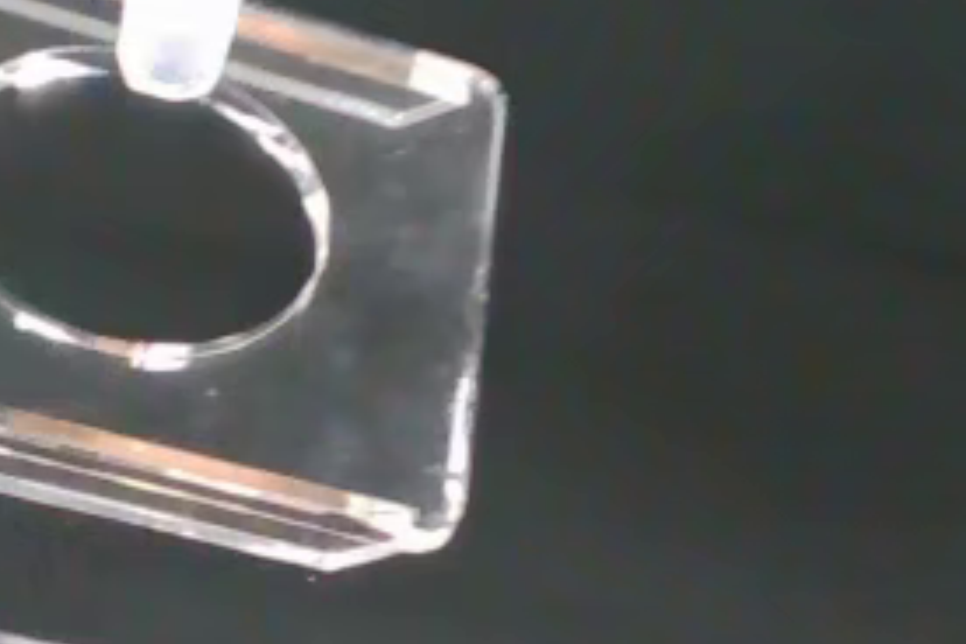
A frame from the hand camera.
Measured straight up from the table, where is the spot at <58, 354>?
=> 19 centimetres
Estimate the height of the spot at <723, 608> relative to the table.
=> 0 centimetres
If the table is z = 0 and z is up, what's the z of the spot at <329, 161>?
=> 19 centimetres
